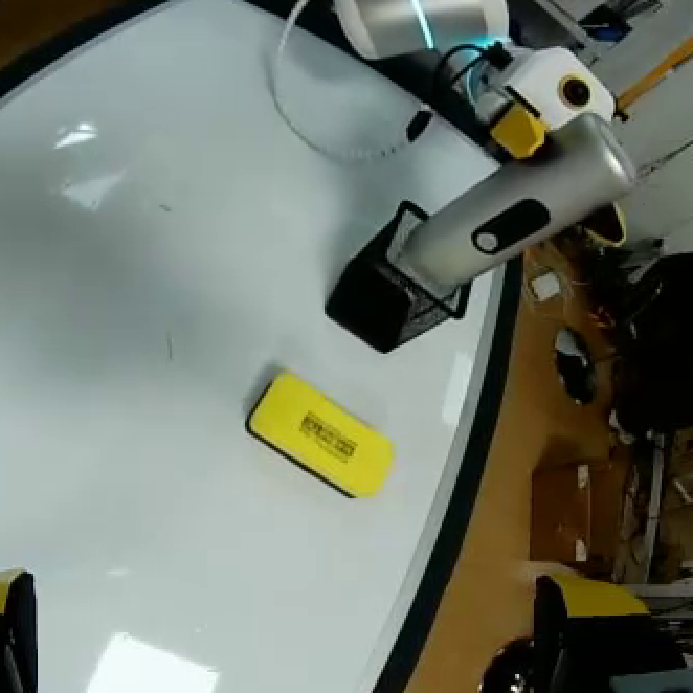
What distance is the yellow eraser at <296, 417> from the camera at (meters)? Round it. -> Approx. 0.32 m
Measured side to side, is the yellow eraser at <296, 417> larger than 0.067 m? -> No
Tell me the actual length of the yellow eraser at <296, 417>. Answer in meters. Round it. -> Approx. 0.11 m
